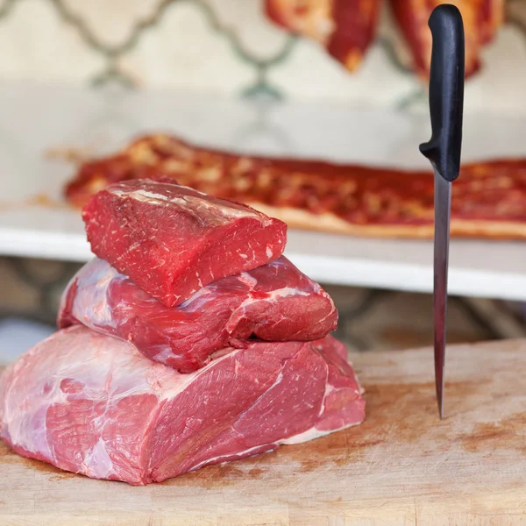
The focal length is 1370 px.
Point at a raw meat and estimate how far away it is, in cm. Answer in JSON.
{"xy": [200, 314], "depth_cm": 96.2}
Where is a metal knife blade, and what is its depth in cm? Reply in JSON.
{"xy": [440, 277], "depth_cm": 105.2}
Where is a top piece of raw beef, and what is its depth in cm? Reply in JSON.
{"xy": [177, 236], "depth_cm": 96.2}
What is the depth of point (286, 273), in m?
1.009
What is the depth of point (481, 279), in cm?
147.7
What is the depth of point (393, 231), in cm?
157.0
